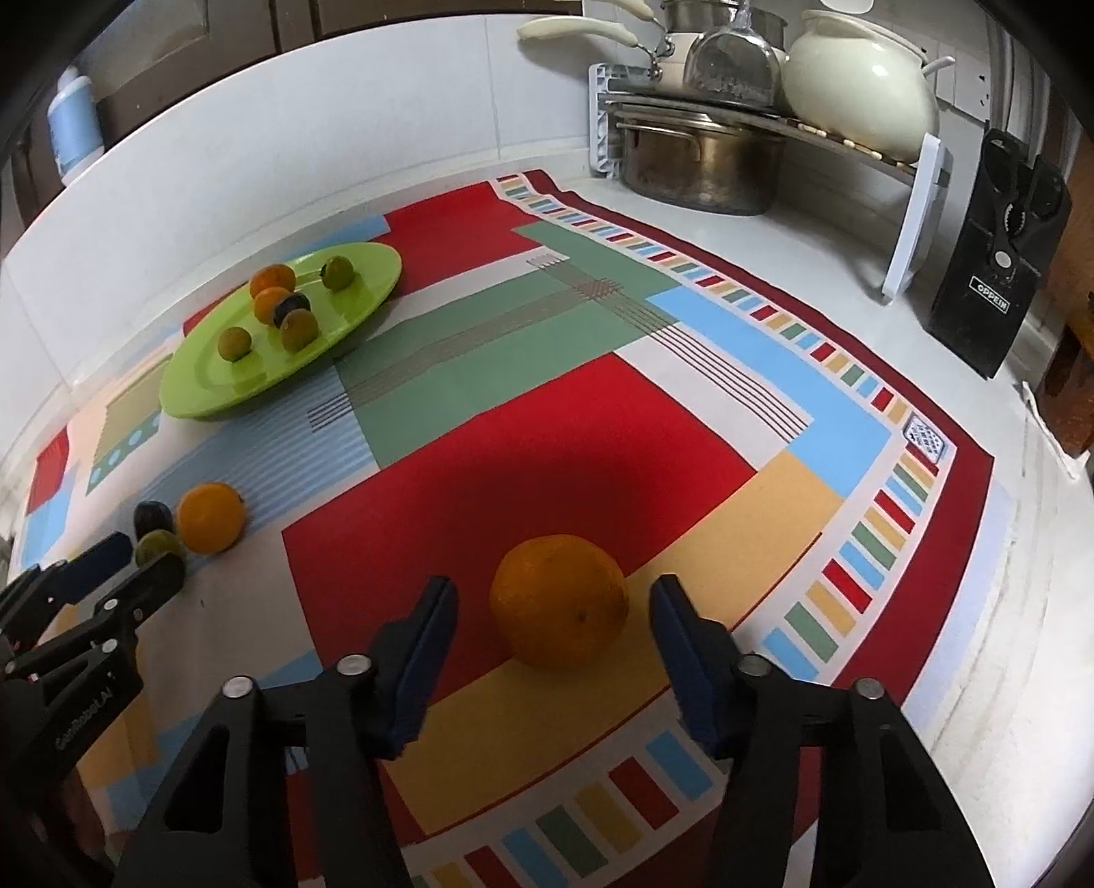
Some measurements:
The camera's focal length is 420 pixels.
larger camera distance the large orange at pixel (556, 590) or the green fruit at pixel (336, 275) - The green fruit.
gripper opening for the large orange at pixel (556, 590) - 3.7 cm.
